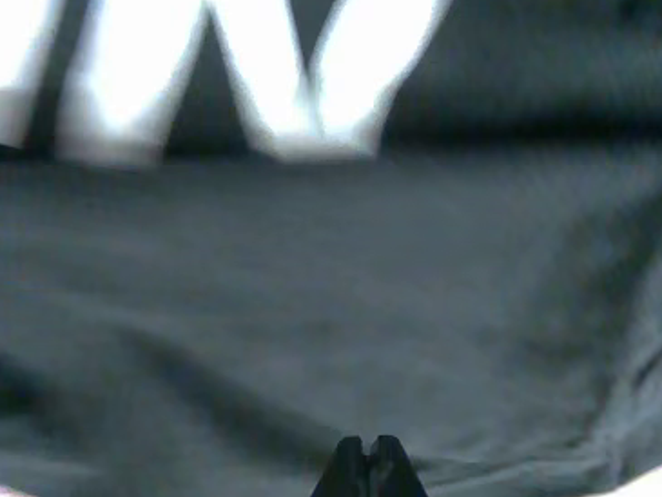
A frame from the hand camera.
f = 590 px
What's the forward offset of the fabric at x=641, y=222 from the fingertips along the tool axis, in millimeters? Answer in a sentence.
Depth-wise, along the approach, the fabric at x=641, y=222 lies in front of the fingers by 96 millimeters.
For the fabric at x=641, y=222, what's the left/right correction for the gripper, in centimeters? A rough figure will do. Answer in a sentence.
The arm's lateral step to align the jaws with the fabric at x=641, y=222 is 8 centimeters to the right.
